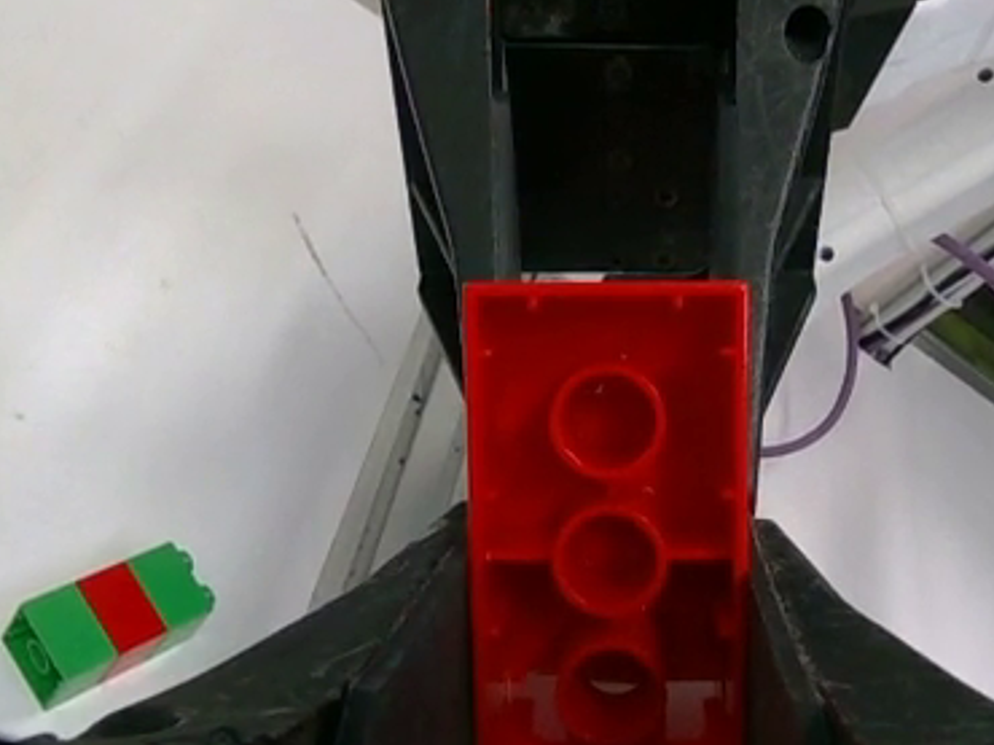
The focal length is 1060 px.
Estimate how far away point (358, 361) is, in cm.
54.5
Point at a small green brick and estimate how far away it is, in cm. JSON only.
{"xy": [55, 638], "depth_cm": 35.6}
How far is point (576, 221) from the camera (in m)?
0.213
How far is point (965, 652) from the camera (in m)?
0.753
